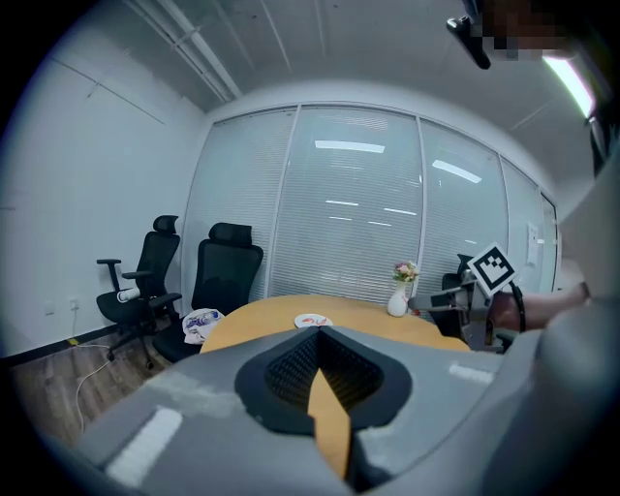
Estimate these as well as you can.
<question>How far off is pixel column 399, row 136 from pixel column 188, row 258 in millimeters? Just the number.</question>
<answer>2228</answer>
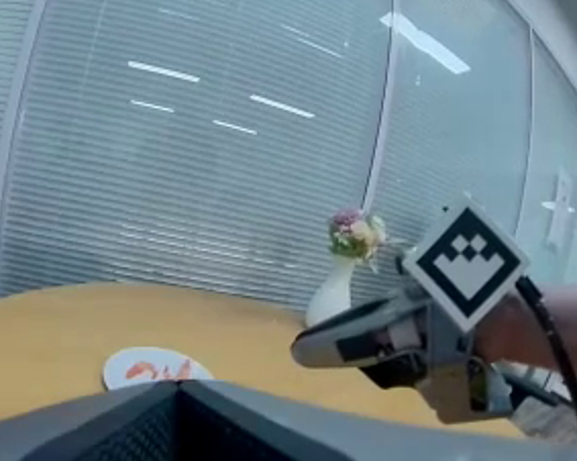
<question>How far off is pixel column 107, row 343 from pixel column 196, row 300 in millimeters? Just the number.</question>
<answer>335</answer>
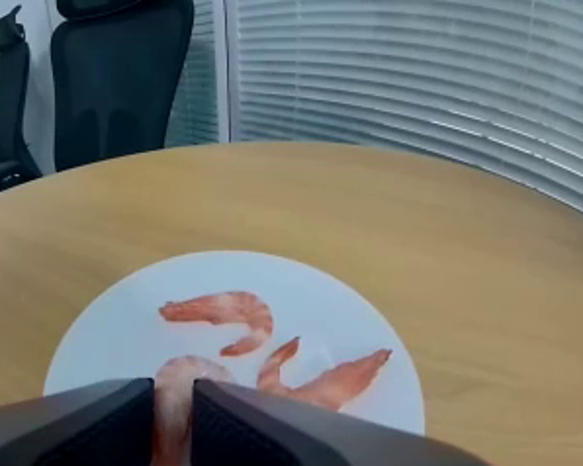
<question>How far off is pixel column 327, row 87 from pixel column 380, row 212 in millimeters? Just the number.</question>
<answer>351</answer>
